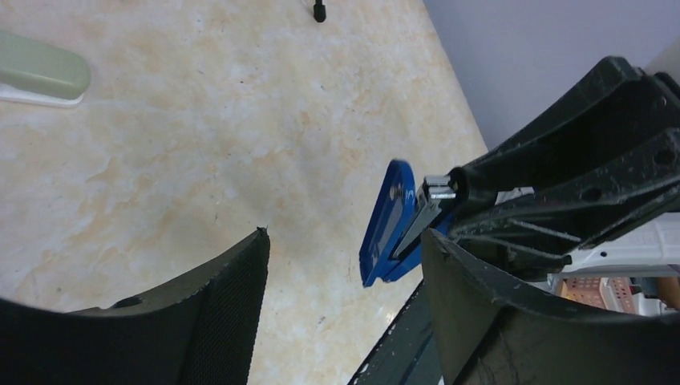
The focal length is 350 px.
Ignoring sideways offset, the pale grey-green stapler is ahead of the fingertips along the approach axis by 120 mm.
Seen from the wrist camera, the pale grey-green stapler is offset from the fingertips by 195 mm left.
